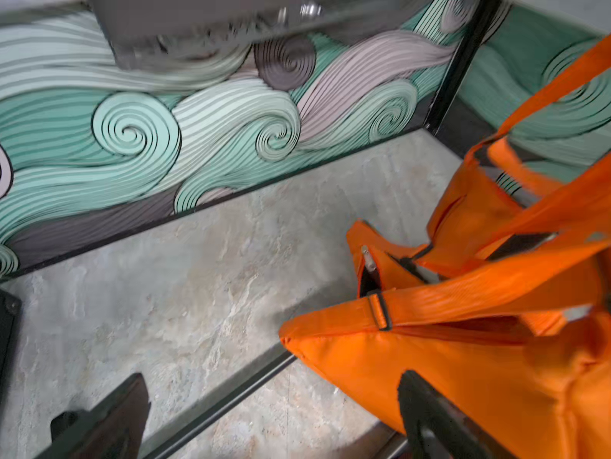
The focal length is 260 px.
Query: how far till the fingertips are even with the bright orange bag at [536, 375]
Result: 3.4 centimeters
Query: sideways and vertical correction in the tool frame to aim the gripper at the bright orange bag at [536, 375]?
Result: right 15.0 centimeters and down 4.5 centimeters
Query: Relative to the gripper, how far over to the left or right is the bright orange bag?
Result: right 15.0 centimeters
